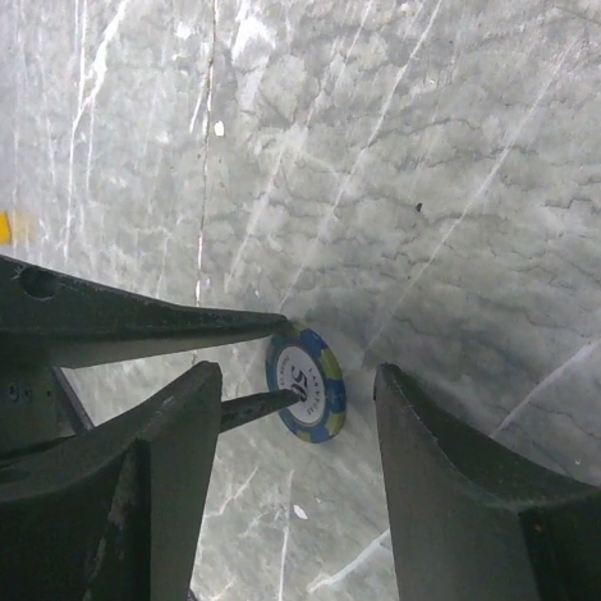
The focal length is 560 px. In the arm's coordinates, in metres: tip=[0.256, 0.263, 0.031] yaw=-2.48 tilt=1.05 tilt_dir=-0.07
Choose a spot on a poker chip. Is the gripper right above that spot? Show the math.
Poker chip: at (302, 363)
Spot straight below the gripper: (358, 356)
Offset right in the image: about -0.027 m
Offset up in the image: about -0.010 m
Image right, in the arm's axes = (cos(yaw), sin(yaw)) = (cos(-2.48), sin(-2.48)) = (-0.789, -0.614)
Image up, in the arm's axes = (-sin(yaw), cos(yaw)) = (0.614, -0.789)
Move = offset right * image right + offset up * image up = -0.027 * (-0.789, -0.614) + (-0.010) * (0.614, -0.789) = (0.015, 0.024) m
Target = tip + move = (0.256, 0.263) + (0.015, 0.024) = (0.271, 0.287) m
Distance to move = sqrt(0.015^2 + 0.024^2) = 0.028 m
Lined up (within 0.02 m)? 0.028 >= 0.02, so no
